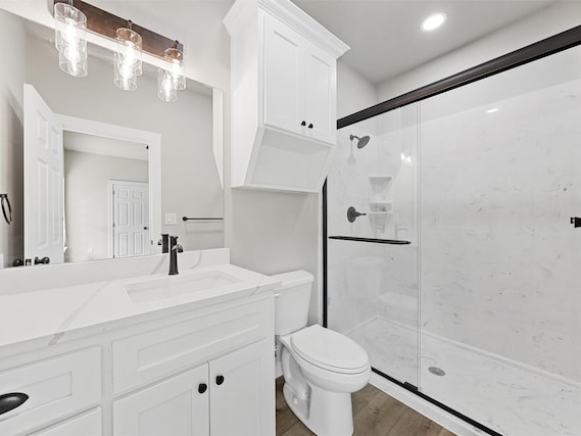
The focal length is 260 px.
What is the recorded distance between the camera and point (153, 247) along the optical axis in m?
1.26

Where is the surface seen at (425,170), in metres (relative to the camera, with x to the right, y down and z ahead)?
(1.13, -0.41, 2.24)

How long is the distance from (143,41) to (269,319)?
1.44m

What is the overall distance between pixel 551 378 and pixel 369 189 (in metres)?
1.71

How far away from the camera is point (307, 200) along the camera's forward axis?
202 centimetres

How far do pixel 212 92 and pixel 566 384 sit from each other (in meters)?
2.83

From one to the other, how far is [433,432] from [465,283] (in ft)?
3.84

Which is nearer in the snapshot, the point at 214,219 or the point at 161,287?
the point at 161,287

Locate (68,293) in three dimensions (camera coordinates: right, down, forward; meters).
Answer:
(-0.81, 0.27, 0.90)

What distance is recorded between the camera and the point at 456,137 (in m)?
2.21

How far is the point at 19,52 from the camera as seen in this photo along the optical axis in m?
0.94

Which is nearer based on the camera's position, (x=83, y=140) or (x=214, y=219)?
(x=83, y=140)

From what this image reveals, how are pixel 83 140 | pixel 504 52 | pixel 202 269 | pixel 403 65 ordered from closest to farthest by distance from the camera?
pixel 83 140, pixel 202 269, pixel 504 52, pixel 403 65

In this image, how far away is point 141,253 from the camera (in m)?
1.22

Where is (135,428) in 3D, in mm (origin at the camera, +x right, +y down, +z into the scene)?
(-457, 617, 736)

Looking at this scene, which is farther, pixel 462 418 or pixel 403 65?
pixel 403 65

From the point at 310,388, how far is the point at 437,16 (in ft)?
8.34

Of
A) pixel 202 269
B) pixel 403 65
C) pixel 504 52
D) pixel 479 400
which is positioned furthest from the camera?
pixel 403 65

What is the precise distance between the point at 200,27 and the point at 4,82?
0.94m

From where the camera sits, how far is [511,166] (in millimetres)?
1985

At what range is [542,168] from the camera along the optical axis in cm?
185

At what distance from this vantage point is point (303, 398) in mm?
1487

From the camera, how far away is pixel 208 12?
1436 mm
